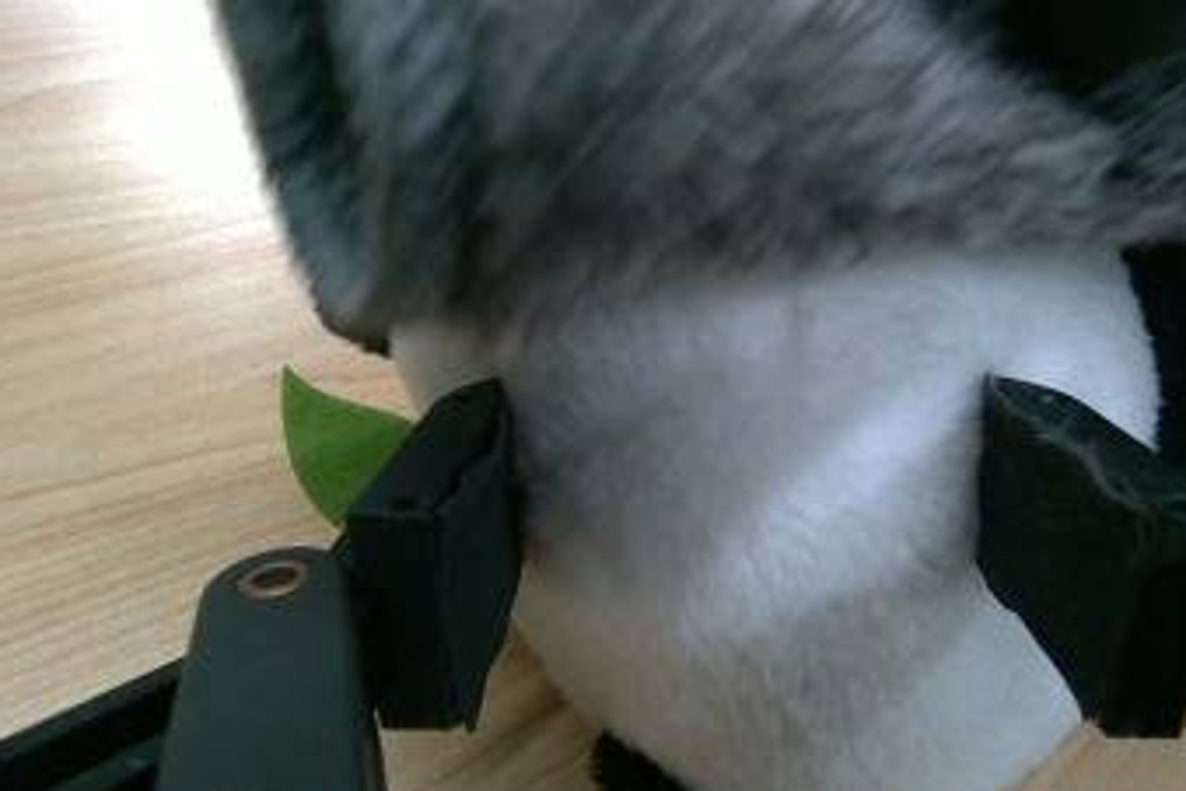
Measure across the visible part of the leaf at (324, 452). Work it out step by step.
Physical span ≈ 2.1 cm
Opposite edges: (307, 492), (347, 399)
Apparent span = √((347 - 307)² + (492 - 399)²) = 101 px
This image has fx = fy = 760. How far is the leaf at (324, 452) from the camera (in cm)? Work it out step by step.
Distance = focal length × physical span / apparent span = 760 × 2.1 / 101 = 15.8 cm
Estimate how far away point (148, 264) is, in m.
0.186
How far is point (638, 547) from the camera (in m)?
0.091
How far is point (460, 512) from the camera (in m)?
0.074
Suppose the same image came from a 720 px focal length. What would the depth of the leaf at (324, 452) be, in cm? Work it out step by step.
Distance = focal length × physical span / apparent span = 720 × 2.1 / 101 = 15.0 cm
